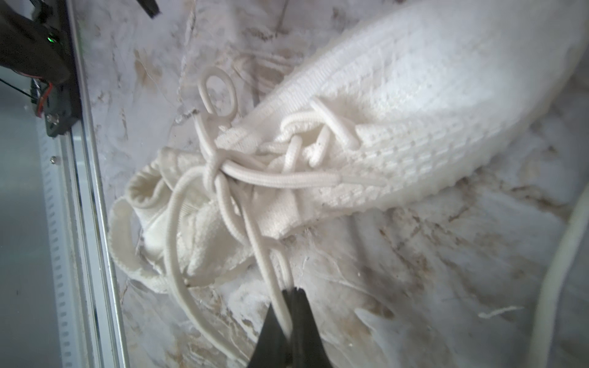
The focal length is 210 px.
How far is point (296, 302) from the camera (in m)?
0.081
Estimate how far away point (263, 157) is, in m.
0.096
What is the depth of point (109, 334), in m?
0.221
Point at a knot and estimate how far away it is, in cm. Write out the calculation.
Pixel: (219, 155)
Edges: (206, 189), (221, 149)
Size in pixels = √((221 − 206)² + (189 − 149)²) = 43 px
Actual size ≈ 1.6 cm
Distance from the camera = focal length × actual size ÷ size in pixels = 210 × 1.6 ÷ 43 = 7.8 cm
